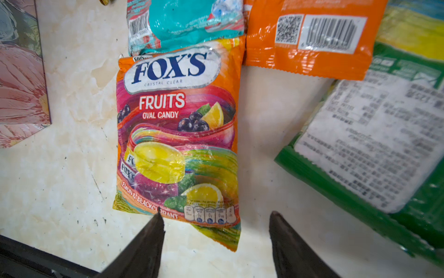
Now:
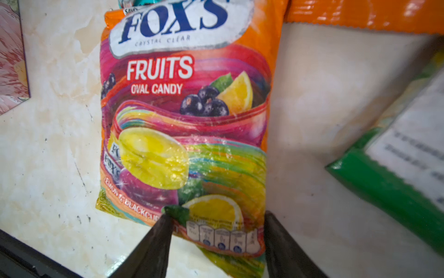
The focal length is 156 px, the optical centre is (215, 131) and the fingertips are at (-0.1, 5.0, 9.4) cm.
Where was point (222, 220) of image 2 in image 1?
[209, 201]
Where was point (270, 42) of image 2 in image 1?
[232, 82]
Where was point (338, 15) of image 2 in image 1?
[274, 63]
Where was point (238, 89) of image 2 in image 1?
[214, 113]
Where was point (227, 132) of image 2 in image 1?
[208, 141]
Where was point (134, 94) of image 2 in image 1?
[144, 119]
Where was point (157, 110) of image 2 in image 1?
[161, 129]
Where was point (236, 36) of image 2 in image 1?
[211, 80]
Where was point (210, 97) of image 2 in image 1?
[196, 119]
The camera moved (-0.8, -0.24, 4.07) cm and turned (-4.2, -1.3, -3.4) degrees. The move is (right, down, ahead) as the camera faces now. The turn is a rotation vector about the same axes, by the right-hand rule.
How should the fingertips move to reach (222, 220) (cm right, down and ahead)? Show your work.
In image 1: (209, 201)
Lens distortion: small
Without the rotation = (209, 201) rotated by (4.2, 1.3, 3.4) degrees = (209, 187)
Shift in y = 187 - 220 = -33 px
Pixels from centre = 187 - 131 = 56 px
Depth = (focal length * move down - pixels from centre * move ahead) / shift = (156 * (-0.24) - 56 * 4.07) / (-33) = (-37.44 - 227.92) / (-33) = -265.36 / (-33) = 8.0 cm
Right of the camera: about 0.3 cm
Down from the camera: about 4.3 cm
Offset = (right, down, depth) - fingertips = (0.3, 4.3, 8.0) - (-0.1, 5.0, 9.4) = (0.4, -0.7, -1.4) cm
If I closed now, would that point be between the fingertips? maybe
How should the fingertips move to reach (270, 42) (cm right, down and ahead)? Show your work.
In image 1: (232, 82)
Lens distortion: small
Without the rotation = (232, 82) rotated by (4.2, 1.3, 3.4) degrees = (239, 70)
Shift in x = 239 - 270 = -31 px
Pixels from centre = 239 - 215 = 24 px
Depth = (focal length * move right - pixels from centre * move ahead) / shift = (156 * (-0.8) - 24 * 4.07) / (-31) = (-124.8 - 97.68) / (-31) = -222.48 / (-31) = 7.2 cm
Right of the camera: about 2.5 cm
Down from the camera: about -3.9 cm
Offset = (right, down, depth) - fingertips = (2.5, -3.9, 7.2) - (-0.1, 5.0, 9.4) = (2.6, -8.9, -2.2) cm
If I closed now, would that point be between the fingertips? no
